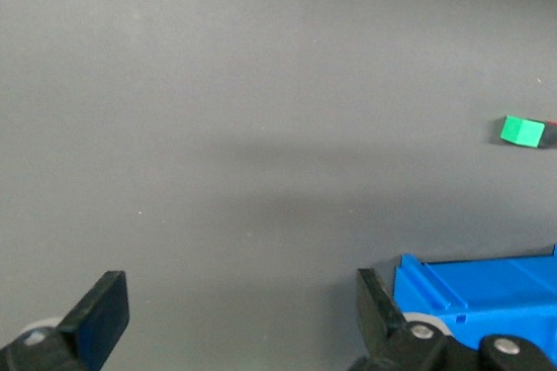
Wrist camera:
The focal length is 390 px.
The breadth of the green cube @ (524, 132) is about 2.1 inches.
